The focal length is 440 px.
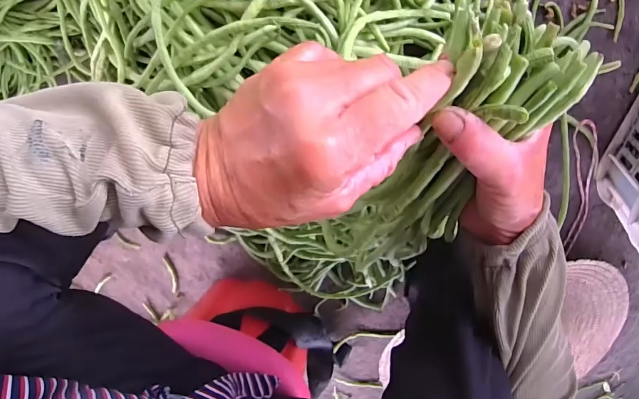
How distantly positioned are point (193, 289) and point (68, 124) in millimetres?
539

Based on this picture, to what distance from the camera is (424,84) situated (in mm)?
182

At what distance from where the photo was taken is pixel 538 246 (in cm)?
24.6

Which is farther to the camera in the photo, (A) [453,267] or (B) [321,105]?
(A) [453,267]

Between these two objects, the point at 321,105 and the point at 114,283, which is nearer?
the point at 321,105

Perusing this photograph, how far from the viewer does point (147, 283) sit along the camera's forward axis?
2.327 feet

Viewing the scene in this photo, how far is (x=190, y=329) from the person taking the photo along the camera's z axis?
506mm

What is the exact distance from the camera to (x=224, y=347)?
50.1cm

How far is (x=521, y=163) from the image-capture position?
0.707ft

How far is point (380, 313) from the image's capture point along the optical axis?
623mm

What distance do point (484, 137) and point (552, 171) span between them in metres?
0.34

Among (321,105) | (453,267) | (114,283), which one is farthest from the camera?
(114,283)

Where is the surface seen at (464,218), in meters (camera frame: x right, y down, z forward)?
(0.095, 0.015, 0.275)

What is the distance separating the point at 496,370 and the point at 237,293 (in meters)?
0.42

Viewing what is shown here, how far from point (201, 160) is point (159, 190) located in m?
0.03

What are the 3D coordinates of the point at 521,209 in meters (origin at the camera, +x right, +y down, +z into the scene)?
(0.115, 0.010, 0.229)

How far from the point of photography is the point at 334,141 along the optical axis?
16.3 cm

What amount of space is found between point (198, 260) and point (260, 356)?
206 mm

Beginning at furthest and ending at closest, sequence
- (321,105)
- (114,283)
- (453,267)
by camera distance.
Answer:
1. (114,283)
2. (453,267)
3. (321,105)

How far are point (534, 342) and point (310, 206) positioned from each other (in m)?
0.20

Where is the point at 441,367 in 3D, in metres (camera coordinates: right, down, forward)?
(0.083, 0.110, 0.263)

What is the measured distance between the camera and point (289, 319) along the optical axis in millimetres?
556
